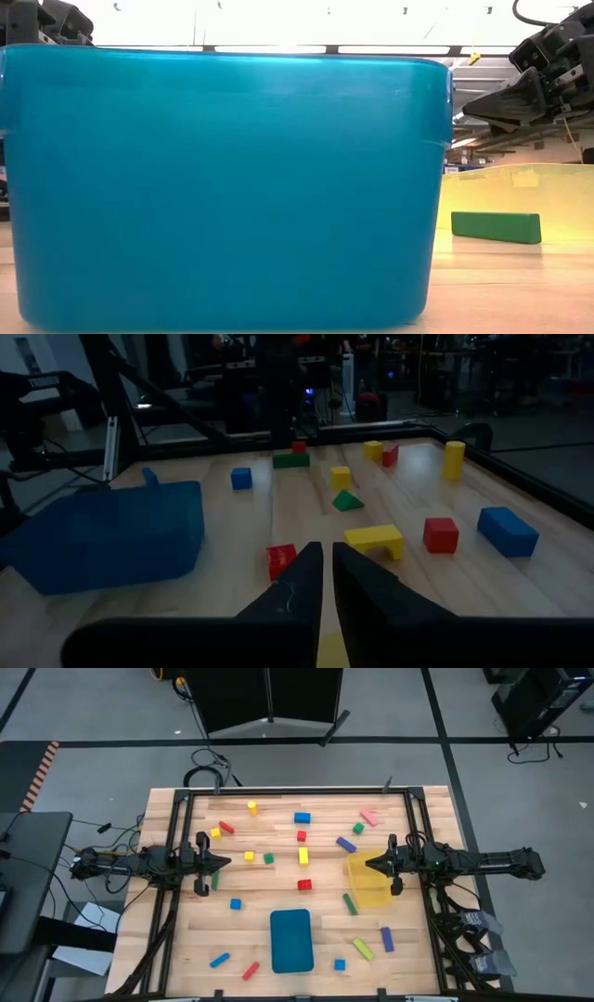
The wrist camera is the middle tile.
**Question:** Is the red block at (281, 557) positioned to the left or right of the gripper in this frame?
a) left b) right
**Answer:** a)

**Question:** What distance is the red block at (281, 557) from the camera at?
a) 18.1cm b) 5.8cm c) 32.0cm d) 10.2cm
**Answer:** c)

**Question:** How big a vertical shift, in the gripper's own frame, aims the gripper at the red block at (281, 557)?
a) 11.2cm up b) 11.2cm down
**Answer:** b)

